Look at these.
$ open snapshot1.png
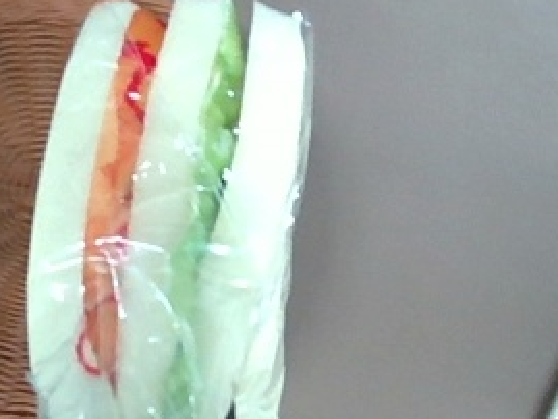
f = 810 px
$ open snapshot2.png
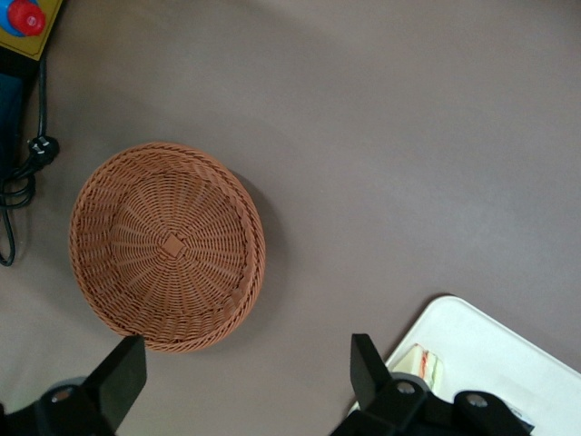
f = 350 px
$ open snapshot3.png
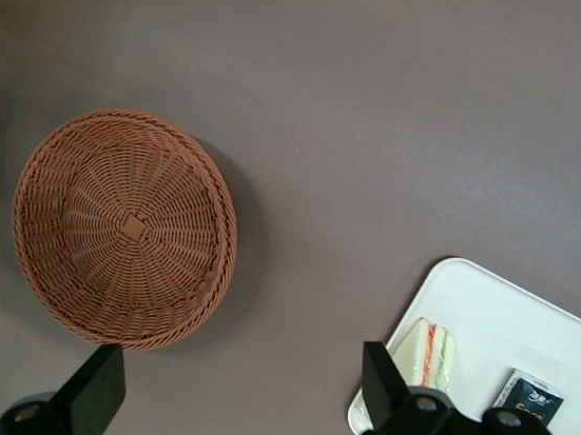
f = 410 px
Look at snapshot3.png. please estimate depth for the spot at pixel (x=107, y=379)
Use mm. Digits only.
132
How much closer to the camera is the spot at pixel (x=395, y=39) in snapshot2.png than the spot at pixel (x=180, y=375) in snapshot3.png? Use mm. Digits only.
101
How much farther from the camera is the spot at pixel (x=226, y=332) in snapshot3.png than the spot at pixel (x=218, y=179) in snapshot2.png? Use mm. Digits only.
71
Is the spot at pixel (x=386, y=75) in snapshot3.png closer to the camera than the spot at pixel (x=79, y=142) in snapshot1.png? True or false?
false
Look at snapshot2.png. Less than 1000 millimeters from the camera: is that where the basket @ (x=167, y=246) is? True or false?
true
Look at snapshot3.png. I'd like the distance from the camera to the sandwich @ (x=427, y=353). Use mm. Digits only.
481
